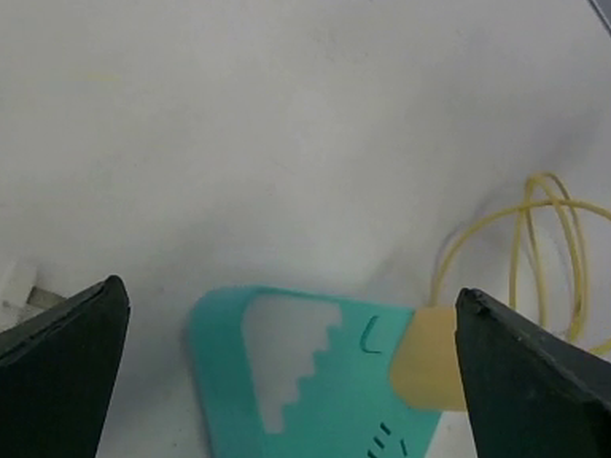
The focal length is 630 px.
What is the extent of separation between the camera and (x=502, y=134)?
16.28 inches

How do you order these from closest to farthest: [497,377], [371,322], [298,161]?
[497,377] < [371,322] < [298,161]

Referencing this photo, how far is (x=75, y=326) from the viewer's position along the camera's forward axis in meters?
0.120

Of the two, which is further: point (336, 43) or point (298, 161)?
point (336, 43)

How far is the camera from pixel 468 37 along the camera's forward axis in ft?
1.394

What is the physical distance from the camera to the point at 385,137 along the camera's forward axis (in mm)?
352

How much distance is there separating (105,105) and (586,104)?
38.3 centimetres

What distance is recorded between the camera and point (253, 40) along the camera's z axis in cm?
31.9

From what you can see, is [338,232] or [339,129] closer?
[338,232]

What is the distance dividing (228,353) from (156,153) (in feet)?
0.327

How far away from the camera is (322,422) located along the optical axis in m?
0.230

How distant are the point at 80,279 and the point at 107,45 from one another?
0.105 m

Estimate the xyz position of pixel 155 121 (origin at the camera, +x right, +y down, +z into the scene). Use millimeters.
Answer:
(-66, -47, 275)

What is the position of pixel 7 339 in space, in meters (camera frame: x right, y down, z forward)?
(-0.050, 0.019, 0.105)

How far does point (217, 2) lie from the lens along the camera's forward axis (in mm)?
313

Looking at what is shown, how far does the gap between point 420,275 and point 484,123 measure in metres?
0.131

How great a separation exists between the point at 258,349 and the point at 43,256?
89 mm

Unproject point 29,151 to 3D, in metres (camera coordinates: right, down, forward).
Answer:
(-0.107, -0.030, 0.241)

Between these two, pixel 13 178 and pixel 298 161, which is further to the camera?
pixel 298 161

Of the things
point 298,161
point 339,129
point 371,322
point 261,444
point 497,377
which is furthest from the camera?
point 339,129

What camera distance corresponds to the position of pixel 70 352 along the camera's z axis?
11.8cm

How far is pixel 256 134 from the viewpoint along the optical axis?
30.3 centimetres

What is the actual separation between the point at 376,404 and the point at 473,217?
0.538 feet
